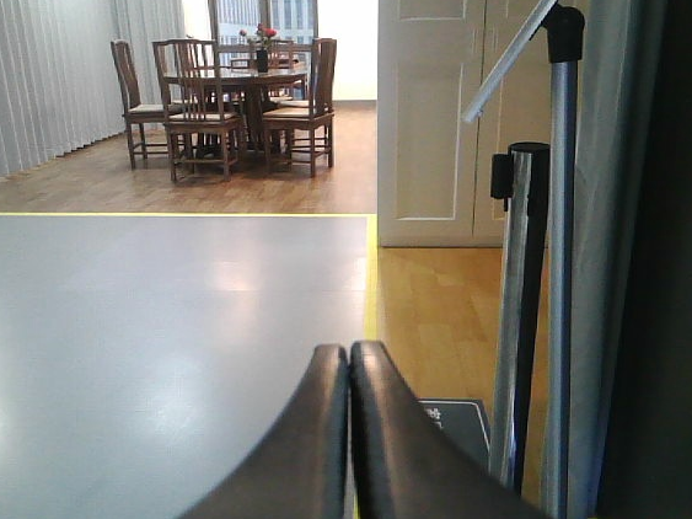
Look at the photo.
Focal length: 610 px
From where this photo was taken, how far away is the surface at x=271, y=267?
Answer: Roughly 8.8 feet
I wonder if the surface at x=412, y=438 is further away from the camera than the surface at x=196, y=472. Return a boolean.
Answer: False
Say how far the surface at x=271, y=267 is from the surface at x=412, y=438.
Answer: Roughly 8.6 feet
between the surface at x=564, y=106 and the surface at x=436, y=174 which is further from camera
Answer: The surface at x=436, y=174
